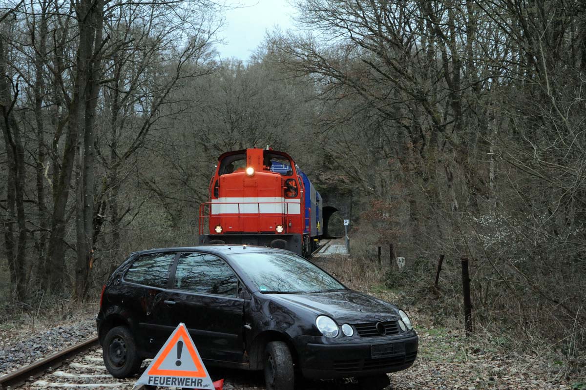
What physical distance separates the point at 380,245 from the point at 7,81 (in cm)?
1491

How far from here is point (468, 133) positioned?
1625 cm

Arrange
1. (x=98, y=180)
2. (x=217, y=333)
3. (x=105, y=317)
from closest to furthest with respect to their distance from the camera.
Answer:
(x=217, y=333), (x=105, y=317), (x=98, y=180)

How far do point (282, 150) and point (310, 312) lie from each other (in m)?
34.8

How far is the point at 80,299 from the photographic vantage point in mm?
15680

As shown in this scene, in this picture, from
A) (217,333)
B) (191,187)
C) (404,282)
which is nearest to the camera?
(217,333)

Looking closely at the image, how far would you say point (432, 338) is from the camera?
9.67 meters

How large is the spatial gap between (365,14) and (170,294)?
53.0 feet

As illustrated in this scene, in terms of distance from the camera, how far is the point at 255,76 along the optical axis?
138 feet

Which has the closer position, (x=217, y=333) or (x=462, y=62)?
(x=217, y=333)

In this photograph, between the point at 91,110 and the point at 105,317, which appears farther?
the point at 91,110

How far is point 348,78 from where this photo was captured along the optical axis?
21.3 metres

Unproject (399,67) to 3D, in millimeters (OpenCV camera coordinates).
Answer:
(3669, -4382, 19891)

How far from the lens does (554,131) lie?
969 centimetres

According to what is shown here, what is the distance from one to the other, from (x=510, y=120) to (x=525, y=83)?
2.94 ft

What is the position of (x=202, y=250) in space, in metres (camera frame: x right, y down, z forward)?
(-1.11, 0.68, 7.07)

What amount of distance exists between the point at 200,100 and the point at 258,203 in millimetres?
13251

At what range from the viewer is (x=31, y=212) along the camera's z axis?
2338cm

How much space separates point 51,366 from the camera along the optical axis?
25.5 feet

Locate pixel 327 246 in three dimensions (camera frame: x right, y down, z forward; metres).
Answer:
(2.71, 4.04, 45.53)

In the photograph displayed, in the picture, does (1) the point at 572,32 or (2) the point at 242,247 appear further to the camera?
(1) the point at 572,32

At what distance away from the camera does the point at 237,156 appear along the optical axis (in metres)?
19.0

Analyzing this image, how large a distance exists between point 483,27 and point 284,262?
9.52 m
